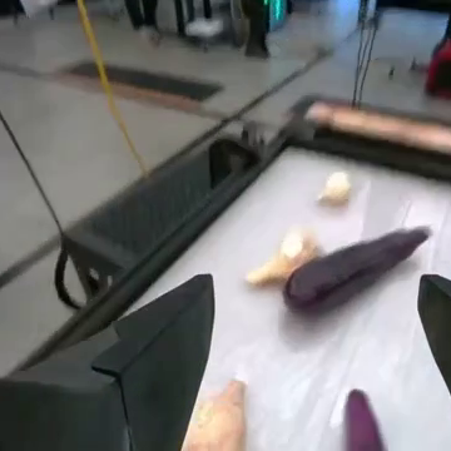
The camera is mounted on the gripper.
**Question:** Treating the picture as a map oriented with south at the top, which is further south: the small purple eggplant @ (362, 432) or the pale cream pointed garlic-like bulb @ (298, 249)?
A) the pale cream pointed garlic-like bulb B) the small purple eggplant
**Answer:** A

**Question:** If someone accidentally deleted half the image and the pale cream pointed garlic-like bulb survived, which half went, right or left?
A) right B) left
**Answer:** B

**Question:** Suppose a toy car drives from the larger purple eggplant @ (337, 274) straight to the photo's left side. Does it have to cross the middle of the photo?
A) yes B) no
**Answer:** A

